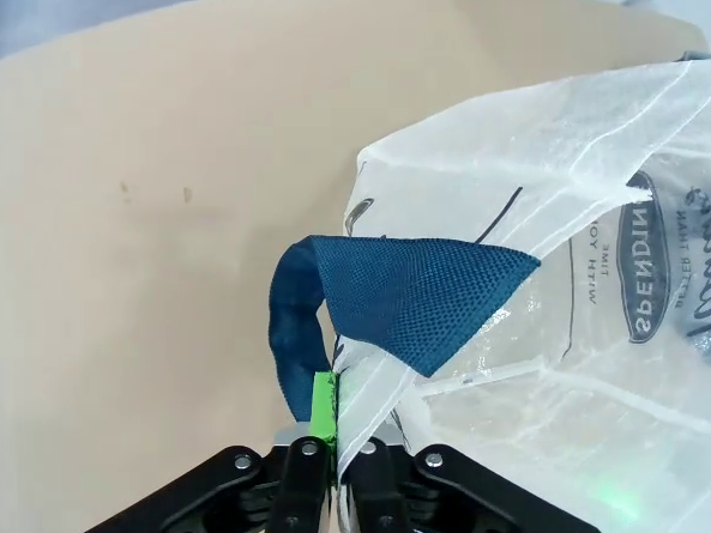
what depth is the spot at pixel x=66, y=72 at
32.0 cm

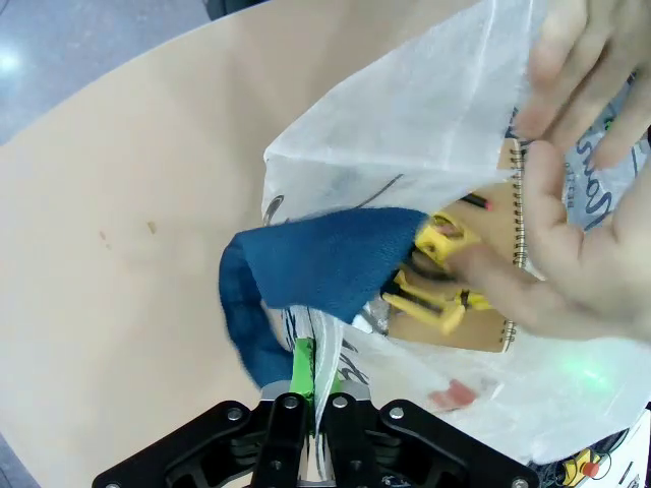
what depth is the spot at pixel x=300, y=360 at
13.0 cm

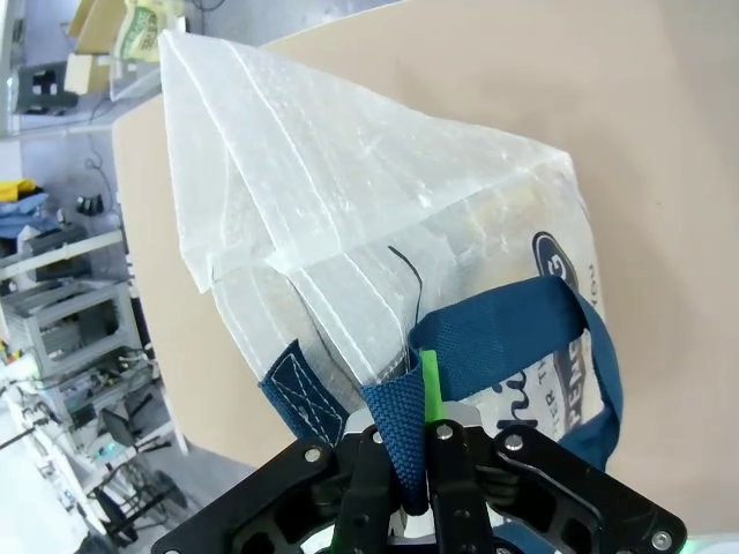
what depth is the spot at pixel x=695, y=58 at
24.2 cm

